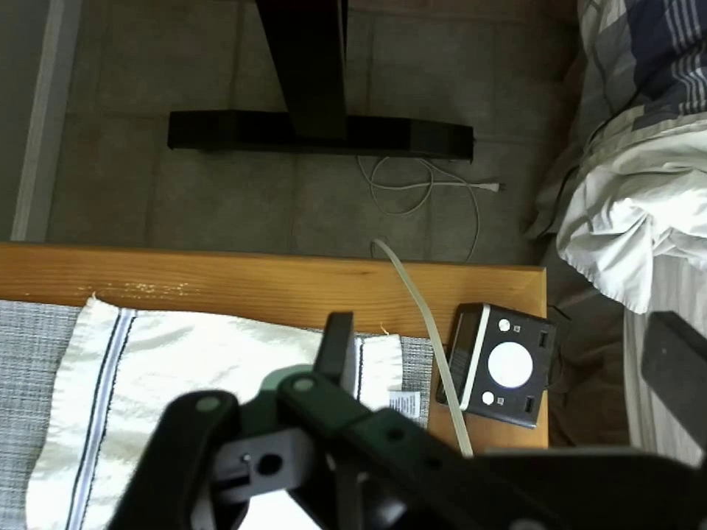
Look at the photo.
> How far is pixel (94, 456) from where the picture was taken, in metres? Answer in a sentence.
Relative to the camera, pixel (94, 456) sits at a depth of 0.5 m.
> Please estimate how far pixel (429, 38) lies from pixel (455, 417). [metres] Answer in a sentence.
Pixel (455, 417) lies at a distance from pixel (429, 38) of about 1.1 m.
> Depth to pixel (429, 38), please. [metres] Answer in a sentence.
Pixel (429, 38) is at a depth of 1.3 m.
